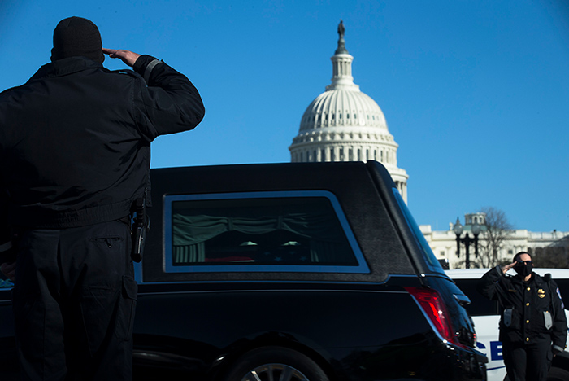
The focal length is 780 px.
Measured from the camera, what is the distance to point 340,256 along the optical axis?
3.71 metres

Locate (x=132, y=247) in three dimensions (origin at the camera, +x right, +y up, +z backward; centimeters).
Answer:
(-52, -19, -265)

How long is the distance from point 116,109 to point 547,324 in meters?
5.52

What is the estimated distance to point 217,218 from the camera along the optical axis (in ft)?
12.8

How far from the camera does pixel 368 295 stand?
11.8ft

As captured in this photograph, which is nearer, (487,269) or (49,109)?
(49,109)

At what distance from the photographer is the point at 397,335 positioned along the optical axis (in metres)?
3.51

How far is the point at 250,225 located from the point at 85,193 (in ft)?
4.76

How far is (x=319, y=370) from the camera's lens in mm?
3480

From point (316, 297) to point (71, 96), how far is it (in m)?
1.55

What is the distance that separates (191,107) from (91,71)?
350mm

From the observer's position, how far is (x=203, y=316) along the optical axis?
11.7ft

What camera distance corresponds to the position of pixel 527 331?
7.01 meters

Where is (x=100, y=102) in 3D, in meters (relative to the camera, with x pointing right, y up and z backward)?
(-0.60, 0.29, -2.54)

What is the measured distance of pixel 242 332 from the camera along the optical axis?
11.6ft

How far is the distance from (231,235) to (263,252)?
7.6 inches

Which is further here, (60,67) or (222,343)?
(222,343)

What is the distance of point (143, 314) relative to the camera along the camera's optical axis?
3600 millimetres

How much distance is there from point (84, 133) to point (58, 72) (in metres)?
0.25

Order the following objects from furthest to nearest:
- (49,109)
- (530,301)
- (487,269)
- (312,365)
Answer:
(487,269) > (530,301) > (312,365) > (49,109)

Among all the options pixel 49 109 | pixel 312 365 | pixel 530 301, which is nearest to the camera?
pixel 49 109

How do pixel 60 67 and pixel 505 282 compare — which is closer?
pixel 60 67

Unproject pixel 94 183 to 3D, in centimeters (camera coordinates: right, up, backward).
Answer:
(-61, 2, -250)
